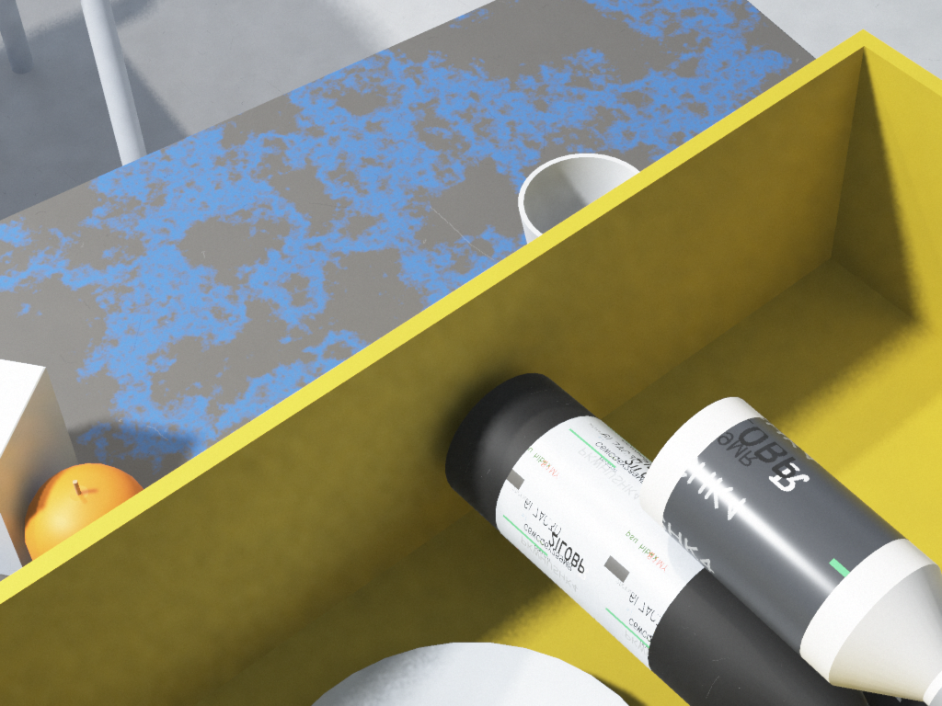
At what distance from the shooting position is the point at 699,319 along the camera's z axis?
106.1cm

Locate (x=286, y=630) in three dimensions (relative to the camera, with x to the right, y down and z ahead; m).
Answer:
(-0.095, 0.143, 0.963)

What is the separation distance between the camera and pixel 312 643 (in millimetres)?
967

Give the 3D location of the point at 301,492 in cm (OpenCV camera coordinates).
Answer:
(-8.2, 6.7, 89.5)

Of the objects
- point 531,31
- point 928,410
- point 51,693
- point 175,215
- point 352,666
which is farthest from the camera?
point 531,31

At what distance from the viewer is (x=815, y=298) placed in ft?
3.627

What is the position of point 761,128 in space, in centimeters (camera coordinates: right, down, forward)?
(15.2, -11.8, 97.8)

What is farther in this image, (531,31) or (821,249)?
(531,31)

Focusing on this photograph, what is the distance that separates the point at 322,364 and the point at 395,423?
188 millimetres

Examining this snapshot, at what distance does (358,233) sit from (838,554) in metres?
0.474

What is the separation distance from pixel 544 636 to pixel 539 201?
0.265 metres

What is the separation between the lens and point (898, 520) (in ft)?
3.285

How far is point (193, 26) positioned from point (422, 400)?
1535mm

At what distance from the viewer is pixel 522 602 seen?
978 mm

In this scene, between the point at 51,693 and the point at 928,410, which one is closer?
the point at 51,693

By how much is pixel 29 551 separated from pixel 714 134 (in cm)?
41.6

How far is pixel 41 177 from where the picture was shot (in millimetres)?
2187

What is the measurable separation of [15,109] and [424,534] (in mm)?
1428

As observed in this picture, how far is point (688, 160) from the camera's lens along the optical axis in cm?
94.8

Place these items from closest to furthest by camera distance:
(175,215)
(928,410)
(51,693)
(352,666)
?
(51,693)
(352,666)
(928,410)
(175,215)

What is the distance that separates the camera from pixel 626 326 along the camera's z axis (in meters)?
1.010

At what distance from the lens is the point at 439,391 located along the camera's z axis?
922 mm
